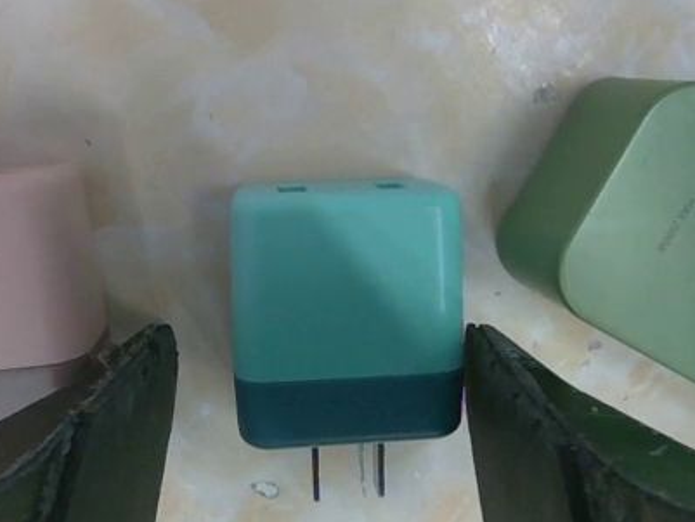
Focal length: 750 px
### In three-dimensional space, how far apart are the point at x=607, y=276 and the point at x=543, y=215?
approx. 1.7 centimeters

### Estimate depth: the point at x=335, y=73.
approx. 14.4 centimeters

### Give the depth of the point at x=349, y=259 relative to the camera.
approx. 12.6 centimeters

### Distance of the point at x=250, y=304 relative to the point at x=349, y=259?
approx. 1.8 centimeters

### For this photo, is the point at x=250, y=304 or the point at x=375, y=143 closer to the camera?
the point at x=250, y=304

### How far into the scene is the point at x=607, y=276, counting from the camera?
approx. 13.0 centimeters

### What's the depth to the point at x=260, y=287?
approx. 12.5 centimeters

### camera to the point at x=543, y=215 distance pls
approx. 13.9 centimeters

